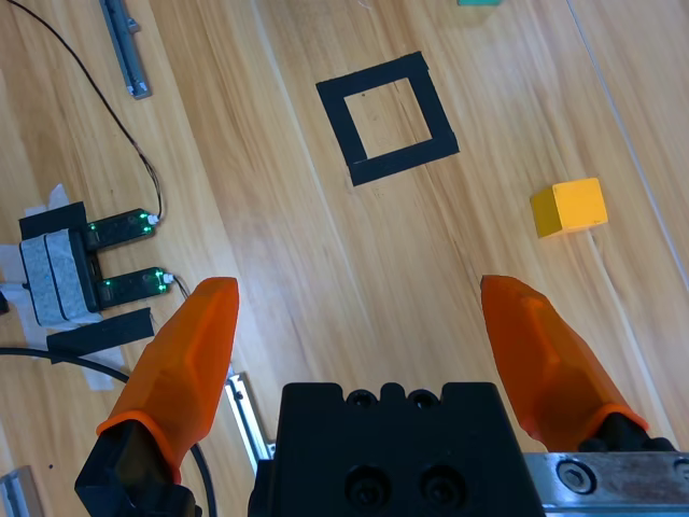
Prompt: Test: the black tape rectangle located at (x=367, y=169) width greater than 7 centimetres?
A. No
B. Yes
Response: B

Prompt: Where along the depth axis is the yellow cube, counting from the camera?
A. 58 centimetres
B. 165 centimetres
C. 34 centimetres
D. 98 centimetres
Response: C

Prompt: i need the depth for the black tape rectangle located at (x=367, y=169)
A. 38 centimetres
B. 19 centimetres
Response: A

